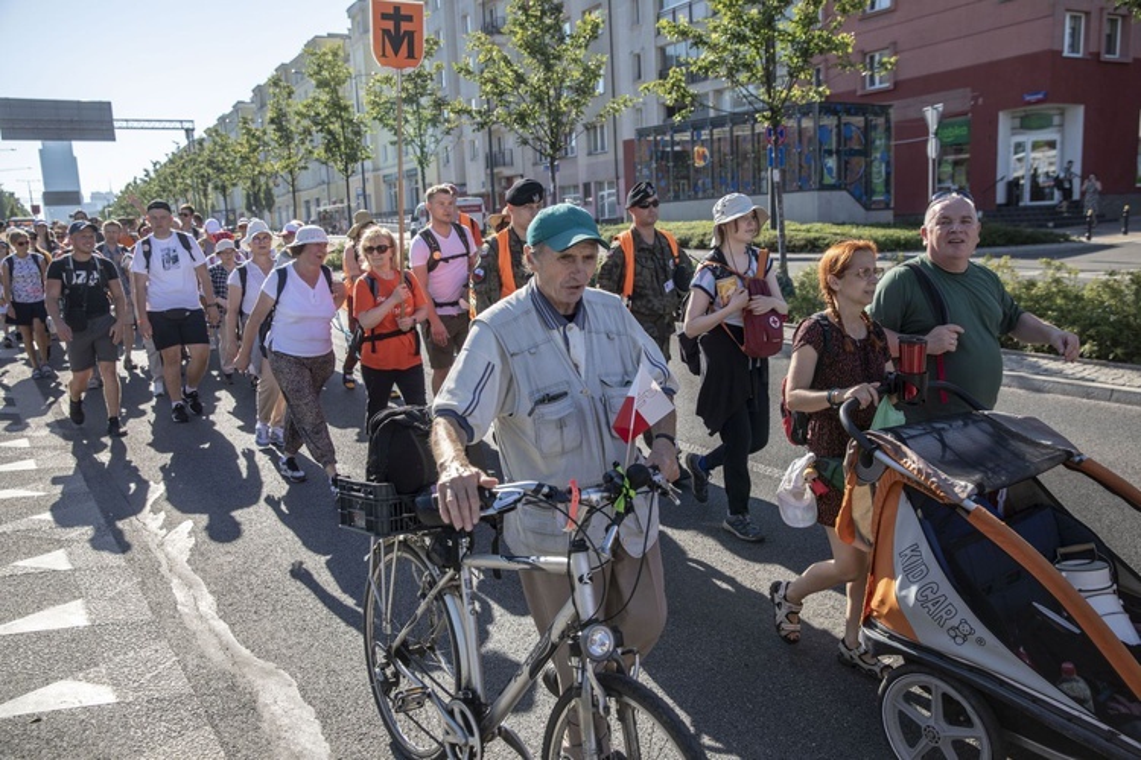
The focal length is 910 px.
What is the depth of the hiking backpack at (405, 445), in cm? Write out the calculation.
Edge pixels: (402, 406), (402, 495)
Real span ≈ 28.2 cm
Span in pixels = 495 - 406 = 89 px
Depth = focal length · real span / span in pixels = 910 · 28.2 / 89 = 288.3 cm
